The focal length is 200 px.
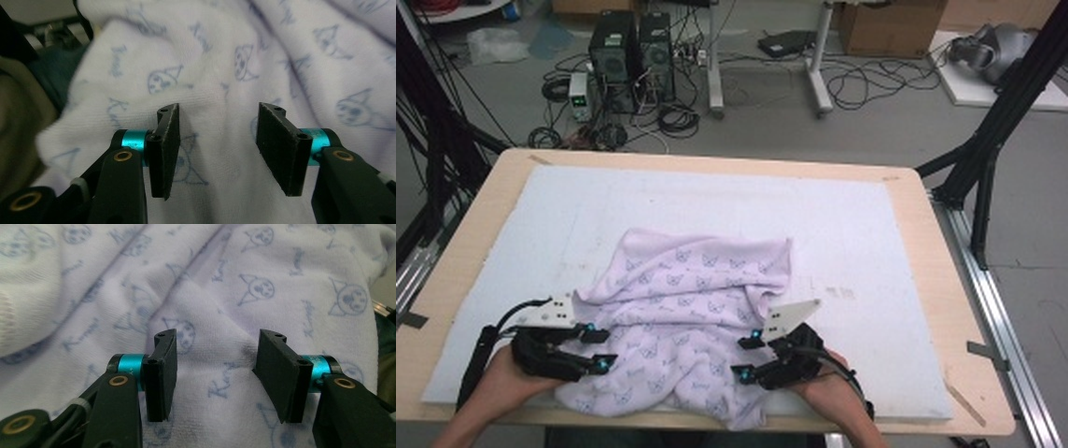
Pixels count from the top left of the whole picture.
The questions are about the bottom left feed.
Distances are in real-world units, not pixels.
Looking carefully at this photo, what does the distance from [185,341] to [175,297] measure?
1.54 inches

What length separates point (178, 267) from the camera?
16.1 cm

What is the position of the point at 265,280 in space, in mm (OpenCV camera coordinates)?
(53, -44, 159)

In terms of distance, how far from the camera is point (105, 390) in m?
0.07

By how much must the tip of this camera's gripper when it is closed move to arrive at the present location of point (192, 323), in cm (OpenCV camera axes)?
(-1.3, -1.6, 1.8)

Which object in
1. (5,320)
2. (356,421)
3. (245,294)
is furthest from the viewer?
(245,294)

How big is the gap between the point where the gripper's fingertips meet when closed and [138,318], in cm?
5.3

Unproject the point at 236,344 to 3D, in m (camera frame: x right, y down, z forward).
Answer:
(0.023, 0.005, 0.122)

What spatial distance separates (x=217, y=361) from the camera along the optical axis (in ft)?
0.42

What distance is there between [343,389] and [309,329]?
0.07m

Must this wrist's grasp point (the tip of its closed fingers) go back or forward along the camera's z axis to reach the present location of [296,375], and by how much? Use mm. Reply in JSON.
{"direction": "back", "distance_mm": 41}

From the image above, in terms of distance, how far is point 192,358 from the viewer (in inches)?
5.11

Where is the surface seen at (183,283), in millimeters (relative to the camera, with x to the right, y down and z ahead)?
(-12, -42, 160)

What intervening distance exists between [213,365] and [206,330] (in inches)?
0.87

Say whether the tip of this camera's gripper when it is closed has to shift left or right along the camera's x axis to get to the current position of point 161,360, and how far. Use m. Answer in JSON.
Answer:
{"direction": "left", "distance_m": 0.024}

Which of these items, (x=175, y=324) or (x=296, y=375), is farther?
(x=175, y=324)

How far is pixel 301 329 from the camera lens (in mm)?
129

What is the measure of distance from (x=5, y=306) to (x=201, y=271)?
128mm

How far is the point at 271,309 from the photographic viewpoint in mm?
141

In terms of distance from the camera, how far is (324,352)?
11.8 centimetres

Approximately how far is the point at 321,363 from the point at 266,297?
78mm

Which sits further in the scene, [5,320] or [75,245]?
[75,245]

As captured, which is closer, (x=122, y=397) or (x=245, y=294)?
(x=122, y=397)

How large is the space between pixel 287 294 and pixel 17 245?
19.5 cm

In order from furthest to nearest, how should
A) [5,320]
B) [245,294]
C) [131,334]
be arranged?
[245,294] → [131,334] → [5,320]

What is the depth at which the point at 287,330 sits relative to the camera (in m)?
0.13

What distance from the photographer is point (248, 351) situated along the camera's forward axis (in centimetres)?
12.2
